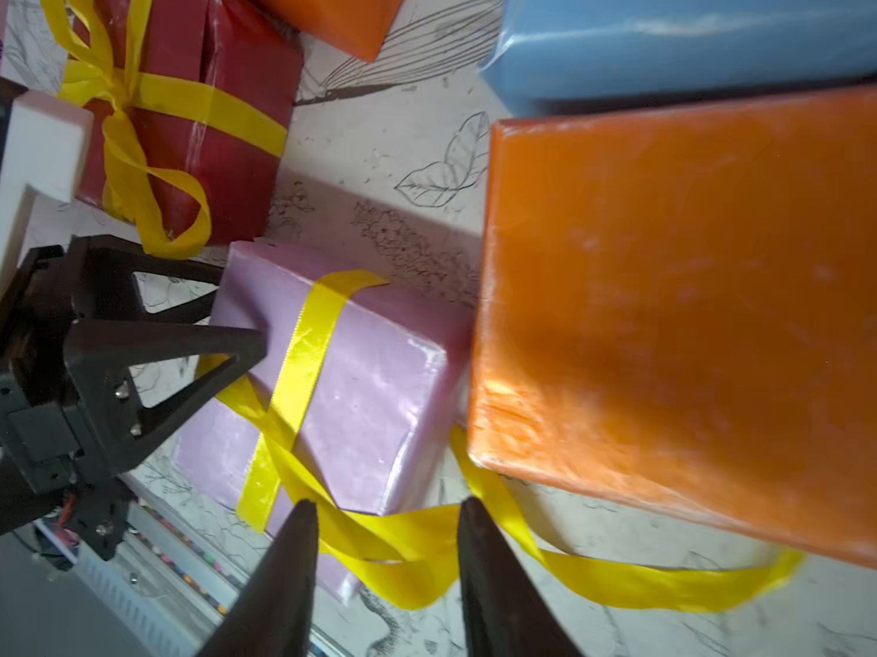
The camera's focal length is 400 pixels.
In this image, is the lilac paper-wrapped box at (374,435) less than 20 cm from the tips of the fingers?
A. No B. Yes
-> B. Yes
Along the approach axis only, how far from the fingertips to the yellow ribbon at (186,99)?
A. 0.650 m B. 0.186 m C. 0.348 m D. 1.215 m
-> B. 0.186 m
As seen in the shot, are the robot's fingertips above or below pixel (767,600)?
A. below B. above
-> B. above
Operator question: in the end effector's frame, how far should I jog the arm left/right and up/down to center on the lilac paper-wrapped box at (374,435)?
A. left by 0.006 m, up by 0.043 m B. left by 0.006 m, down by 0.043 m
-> B. left by 0.006 m, down by 0.043 m
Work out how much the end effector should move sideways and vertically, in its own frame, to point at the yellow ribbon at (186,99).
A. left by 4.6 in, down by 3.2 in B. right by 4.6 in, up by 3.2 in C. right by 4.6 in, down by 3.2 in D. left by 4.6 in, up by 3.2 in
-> D. left by 4.6 in, up by 3.2 in
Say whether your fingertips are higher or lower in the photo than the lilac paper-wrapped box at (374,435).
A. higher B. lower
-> B. lower
